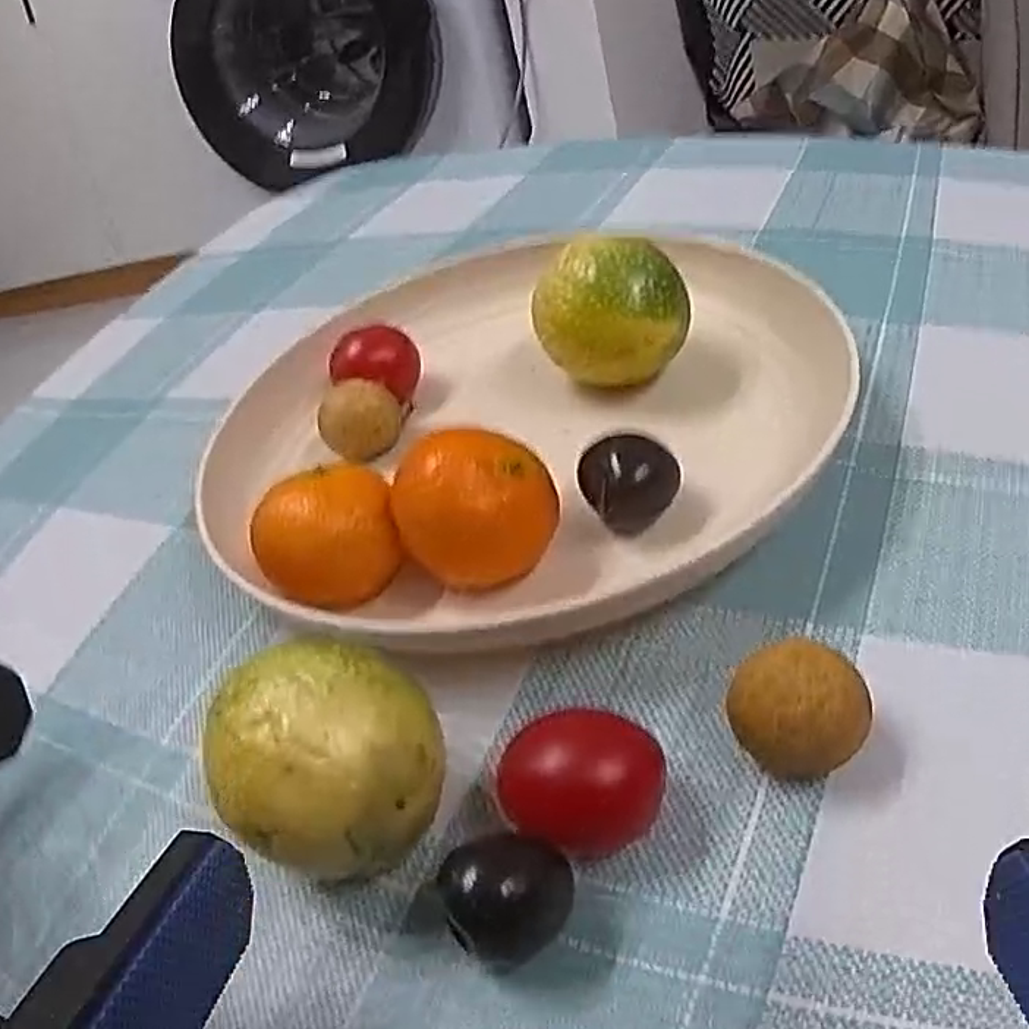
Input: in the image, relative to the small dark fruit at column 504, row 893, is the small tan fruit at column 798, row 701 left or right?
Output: right
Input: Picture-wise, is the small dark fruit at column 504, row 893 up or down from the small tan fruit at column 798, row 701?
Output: down
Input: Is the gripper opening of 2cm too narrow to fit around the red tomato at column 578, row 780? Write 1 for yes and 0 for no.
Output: 1
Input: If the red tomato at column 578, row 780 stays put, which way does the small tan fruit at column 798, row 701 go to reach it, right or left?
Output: left
